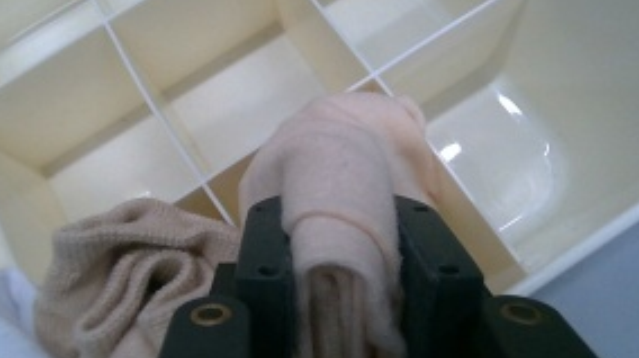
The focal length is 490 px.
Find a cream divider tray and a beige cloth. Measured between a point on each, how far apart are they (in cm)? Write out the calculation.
Cream divider tray: at (50, 79), depth ≈ 15.6 cm
Beige cloth: at (138, 257), depth ≈ 10.9 cm
Gap in the image plane ≈ 6.8 cm
Depth gap = 15.6 - 10.9 = 4.7 cm
Distance = √(gap in the image plane² + depth gap²) = √(6.8² + 4.7²) = 8.3 cm
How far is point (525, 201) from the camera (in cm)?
17.1
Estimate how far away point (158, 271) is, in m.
0.110
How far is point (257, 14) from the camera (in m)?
0.184
